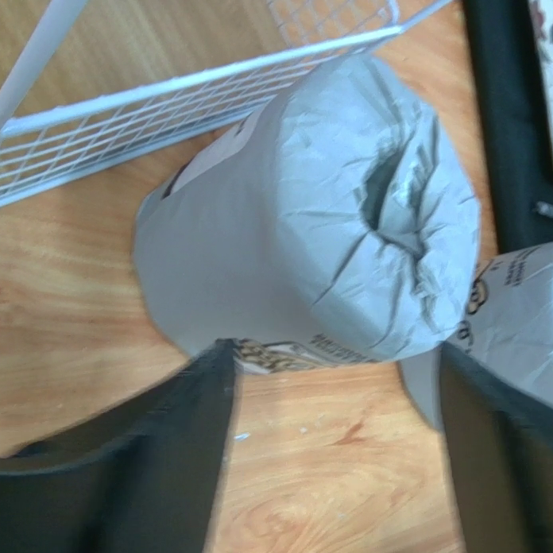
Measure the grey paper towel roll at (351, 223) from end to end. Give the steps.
Real size ~ 14.2 cm
Edge pixels: (180, 346), (453, 151)
Size in pixels = sqrt((453 - 180)**2 + (346 - 151)**2) = 335 px
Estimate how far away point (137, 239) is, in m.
0.22
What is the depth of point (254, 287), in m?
0.18
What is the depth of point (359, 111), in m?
0.17
